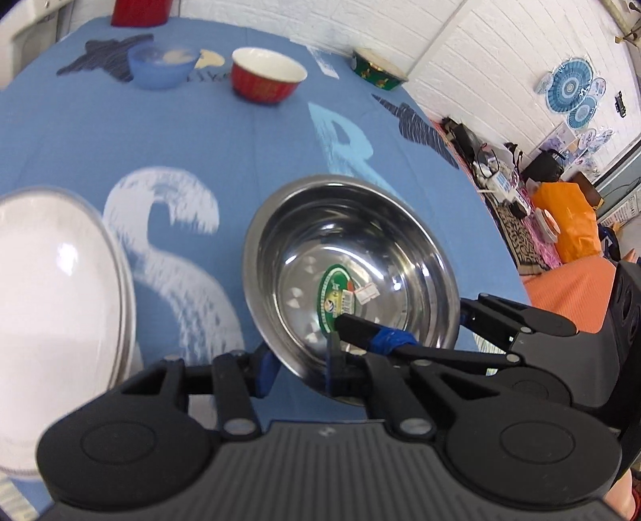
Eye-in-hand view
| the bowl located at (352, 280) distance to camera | 8.2 in |
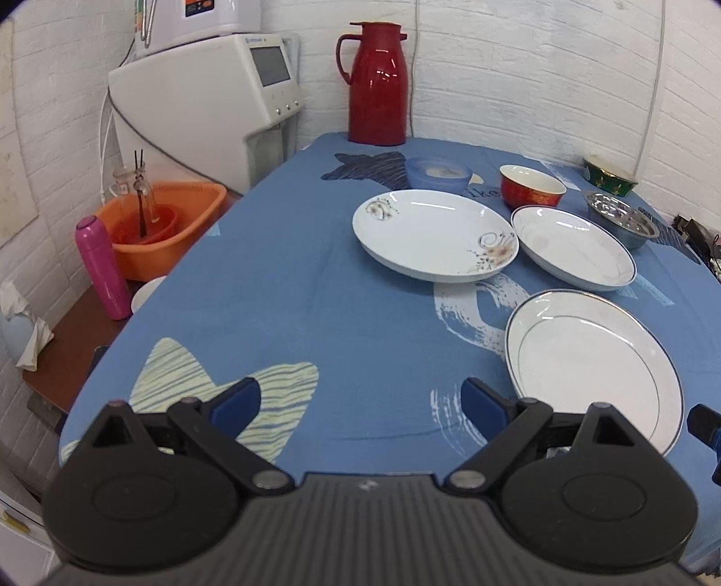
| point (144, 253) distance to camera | 19.5 in |
